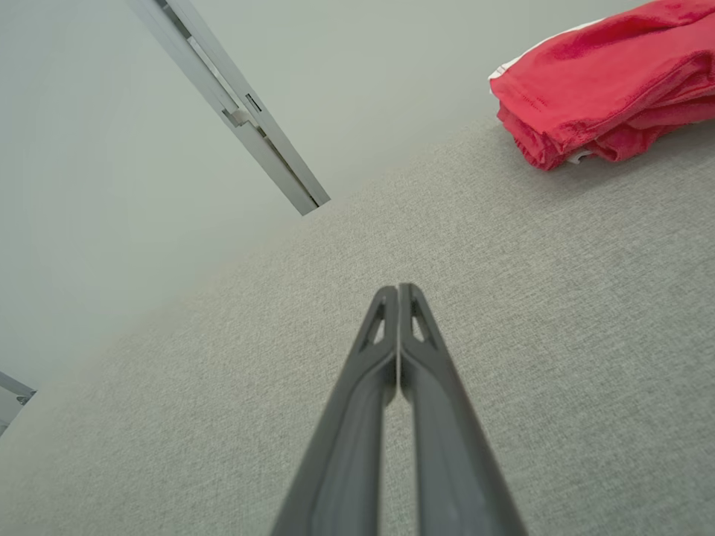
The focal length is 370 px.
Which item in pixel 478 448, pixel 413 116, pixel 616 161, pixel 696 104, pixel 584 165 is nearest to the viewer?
pixel 478 448

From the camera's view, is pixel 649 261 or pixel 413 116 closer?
pixel 649 261

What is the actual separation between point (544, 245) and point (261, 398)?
8.48 inches

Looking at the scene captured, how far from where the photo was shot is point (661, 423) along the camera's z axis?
0.137 metres

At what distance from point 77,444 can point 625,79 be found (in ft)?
1.780

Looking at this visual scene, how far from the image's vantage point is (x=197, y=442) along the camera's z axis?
0.881 ft

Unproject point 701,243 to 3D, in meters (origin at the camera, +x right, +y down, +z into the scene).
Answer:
(0.176, -0.012, 0.171)

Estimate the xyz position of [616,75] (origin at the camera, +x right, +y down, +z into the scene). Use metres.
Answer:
(0.160, -0.119, 0.212)

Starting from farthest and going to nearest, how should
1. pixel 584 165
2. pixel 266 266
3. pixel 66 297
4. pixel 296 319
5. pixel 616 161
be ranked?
pixel 66 297, pixel 266 266, pixel 296 319, pixel 584 165, pixel 616 161

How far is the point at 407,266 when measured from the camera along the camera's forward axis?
0.904ft

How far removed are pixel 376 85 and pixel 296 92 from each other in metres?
0.149

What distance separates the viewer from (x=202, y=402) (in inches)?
11.68

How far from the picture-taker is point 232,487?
226mm

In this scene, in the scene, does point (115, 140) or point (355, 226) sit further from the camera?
point (115, 140)

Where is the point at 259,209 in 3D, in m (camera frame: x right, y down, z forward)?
(-0.210, -0.126, 0.812)

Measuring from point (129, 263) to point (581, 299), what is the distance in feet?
3.082

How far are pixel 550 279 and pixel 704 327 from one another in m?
0.073

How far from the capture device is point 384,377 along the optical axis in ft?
0.248

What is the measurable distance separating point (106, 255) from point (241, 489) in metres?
0.823

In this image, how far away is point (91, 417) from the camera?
0.387 metres

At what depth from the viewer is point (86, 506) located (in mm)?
292

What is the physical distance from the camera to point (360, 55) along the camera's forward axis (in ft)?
2.133
